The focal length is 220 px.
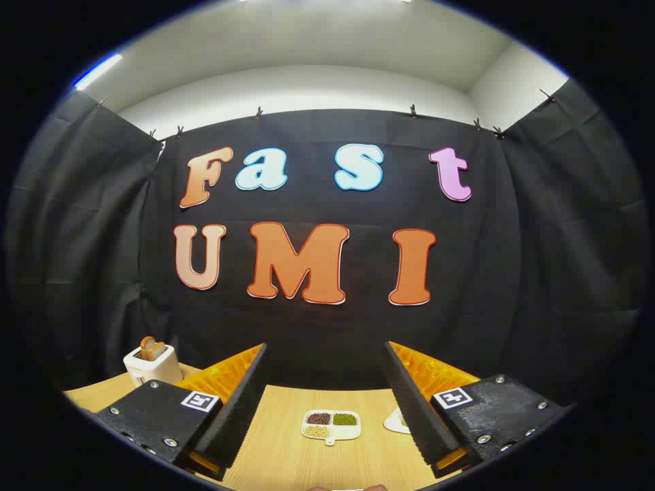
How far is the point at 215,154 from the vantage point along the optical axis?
0.906 meters

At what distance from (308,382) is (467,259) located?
0.828 meters

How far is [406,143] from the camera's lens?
825 millimetres

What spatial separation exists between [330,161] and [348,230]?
333mm

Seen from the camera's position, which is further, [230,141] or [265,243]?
[230,141]

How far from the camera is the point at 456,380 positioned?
3.03 inches

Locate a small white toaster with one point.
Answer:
[152,365]

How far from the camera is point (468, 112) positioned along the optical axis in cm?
87.1

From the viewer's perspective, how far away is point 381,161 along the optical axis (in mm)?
819

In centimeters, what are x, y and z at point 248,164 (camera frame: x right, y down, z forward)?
(-34.3, -40.5, 87.1)

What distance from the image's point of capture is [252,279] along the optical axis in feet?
2.610

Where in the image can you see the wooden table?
[286,450]

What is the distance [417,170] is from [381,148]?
18.0cm

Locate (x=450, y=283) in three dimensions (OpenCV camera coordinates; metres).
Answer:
(0.459, 0.157, 0.733)

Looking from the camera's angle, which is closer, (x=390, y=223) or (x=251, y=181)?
(x=390, y=223)

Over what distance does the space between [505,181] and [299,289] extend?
42.12 inches

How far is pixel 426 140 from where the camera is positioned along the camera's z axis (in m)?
0.820

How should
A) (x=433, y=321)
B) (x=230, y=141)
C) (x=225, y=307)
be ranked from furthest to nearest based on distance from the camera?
(x=230, y=141) → (x=225, y=307) → (x=433, y=321)

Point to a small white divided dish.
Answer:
[332,425]

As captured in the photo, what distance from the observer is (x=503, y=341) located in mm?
667
